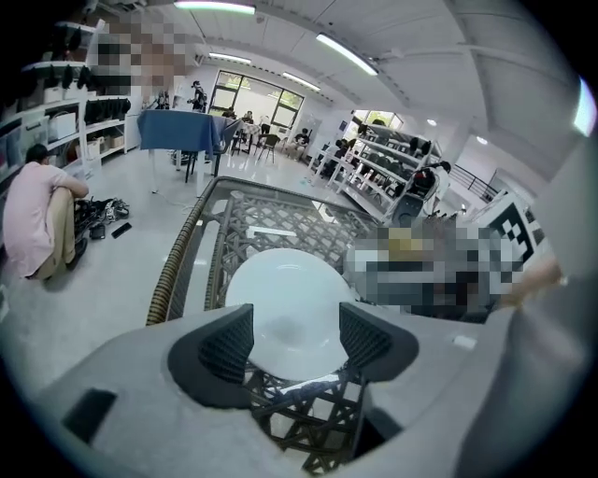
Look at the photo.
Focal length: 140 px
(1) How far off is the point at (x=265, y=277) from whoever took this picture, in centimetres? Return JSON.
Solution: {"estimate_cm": 16.0}
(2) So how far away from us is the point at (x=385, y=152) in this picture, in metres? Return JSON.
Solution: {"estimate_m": 2.576}
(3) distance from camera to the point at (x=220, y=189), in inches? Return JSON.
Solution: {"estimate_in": 11.3}
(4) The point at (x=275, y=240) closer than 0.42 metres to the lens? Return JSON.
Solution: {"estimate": true}
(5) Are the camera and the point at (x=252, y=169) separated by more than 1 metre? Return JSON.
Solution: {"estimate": true}
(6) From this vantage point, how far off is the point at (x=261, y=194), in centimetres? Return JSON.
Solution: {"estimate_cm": 34.7}
